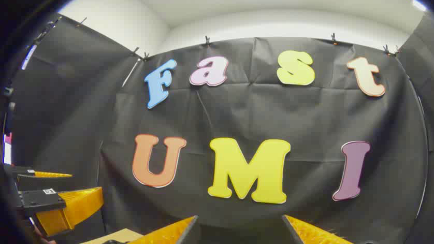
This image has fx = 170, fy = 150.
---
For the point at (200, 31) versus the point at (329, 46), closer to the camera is the point at (329, 46).
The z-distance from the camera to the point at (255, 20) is 1728 mm.
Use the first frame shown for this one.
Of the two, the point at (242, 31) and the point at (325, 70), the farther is the point at (242, 31).
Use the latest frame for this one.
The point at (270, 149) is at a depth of 649 mm.
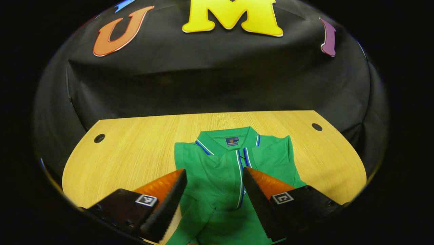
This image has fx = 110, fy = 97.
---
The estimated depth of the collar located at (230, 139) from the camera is 261 mm.
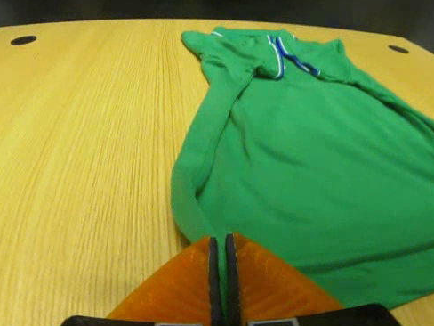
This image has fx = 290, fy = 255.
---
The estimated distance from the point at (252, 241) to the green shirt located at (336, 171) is 118 mm.
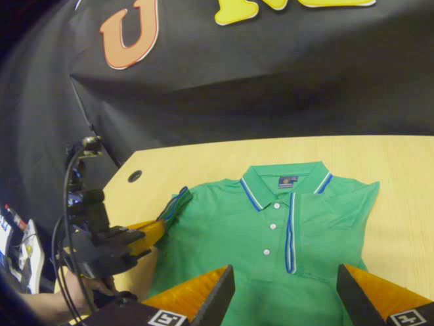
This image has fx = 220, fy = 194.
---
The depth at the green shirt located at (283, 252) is 255 mm.
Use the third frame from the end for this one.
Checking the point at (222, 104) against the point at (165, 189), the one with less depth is the point at (165, 189).
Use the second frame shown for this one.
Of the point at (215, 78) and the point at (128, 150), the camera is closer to the point at (128, 150).
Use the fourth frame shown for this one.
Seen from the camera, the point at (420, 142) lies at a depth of 299 mm.
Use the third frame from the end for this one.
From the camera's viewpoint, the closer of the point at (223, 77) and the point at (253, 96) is the point at (223, 77).
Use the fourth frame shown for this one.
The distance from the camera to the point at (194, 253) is 310 mm.
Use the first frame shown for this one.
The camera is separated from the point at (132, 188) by 759 mm.
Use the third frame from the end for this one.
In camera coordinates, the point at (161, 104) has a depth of 355 mm.
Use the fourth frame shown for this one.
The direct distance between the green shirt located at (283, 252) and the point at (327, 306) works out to 107 mm.
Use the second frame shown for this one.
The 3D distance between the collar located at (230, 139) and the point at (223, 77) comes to 210 mm.
